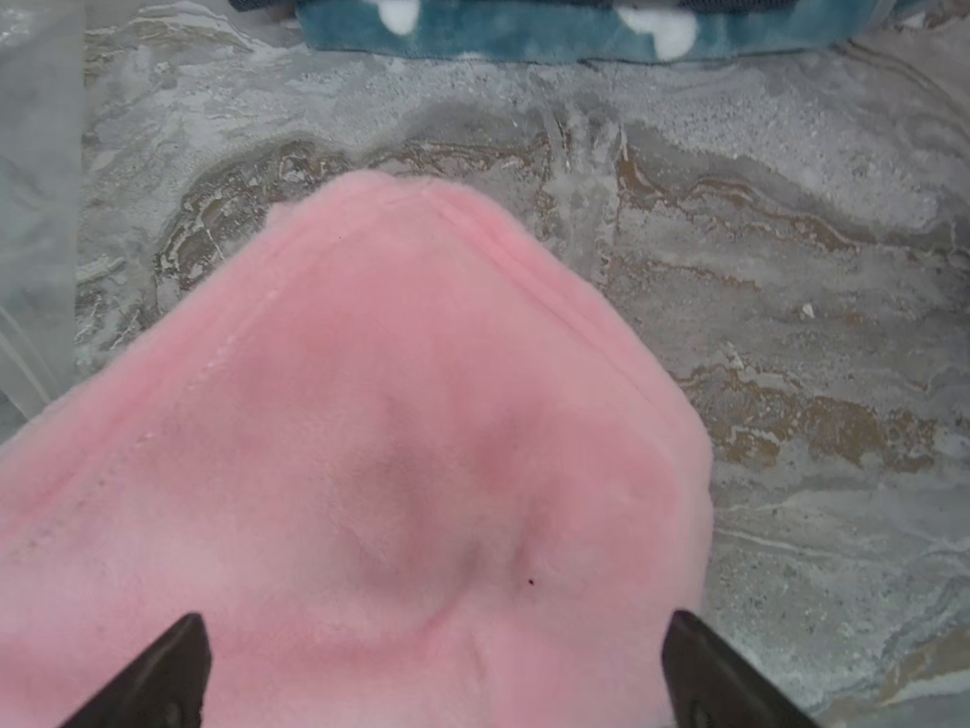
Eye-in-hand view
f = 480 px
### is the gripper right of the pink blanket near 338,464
Yep.

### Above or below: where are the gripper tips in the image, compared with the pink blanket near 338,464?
Below.

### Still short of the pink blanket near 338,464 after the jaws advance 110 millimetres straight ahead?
Nope.

